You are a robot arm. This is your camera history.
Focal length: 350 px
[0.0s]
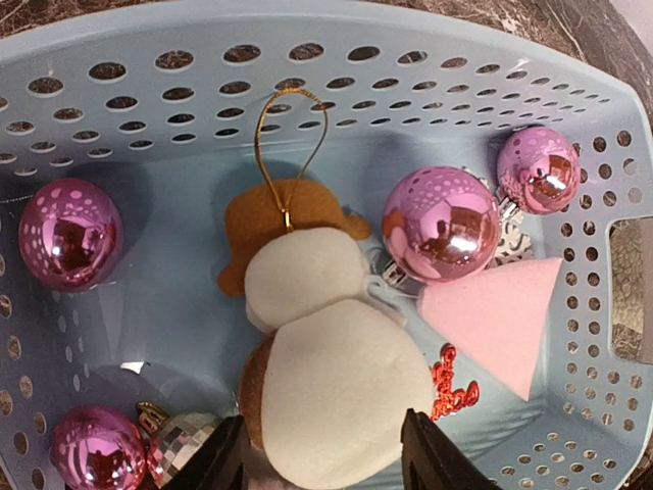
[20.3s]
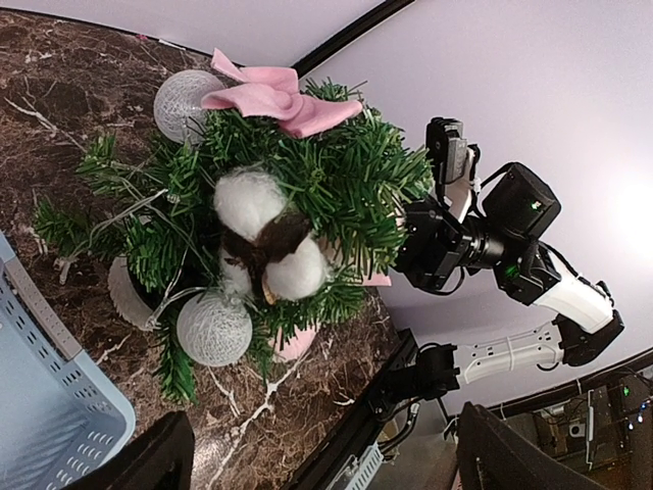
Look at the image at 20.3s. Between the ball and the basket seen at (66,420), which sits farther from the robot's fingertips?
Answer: The basket.
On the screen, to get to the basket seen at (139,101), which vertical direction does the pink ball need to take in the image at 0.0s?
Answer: Up.
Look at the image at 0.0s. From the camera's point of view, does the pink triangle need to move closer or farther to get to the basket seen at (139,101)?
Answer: Closer.
